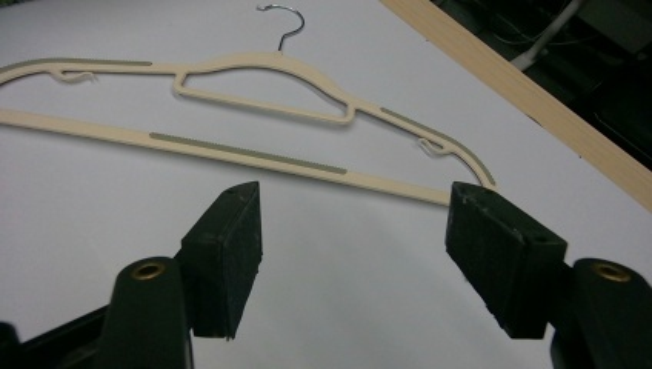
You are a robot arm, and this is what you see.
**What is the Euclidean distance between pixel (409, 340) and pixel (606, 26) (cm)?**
155.5 cm.

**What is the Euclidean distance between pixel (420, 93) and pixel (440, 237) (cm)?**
15.0 cm.

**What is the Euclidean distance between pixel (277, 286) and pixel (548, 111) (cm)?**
35.9 cm.

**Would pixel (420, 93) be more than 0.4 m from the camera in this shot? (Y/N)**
N.

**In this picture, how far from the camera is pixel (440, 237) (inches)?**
10.1 in.

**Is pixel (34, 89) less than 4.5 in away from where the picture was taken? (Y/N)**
N.

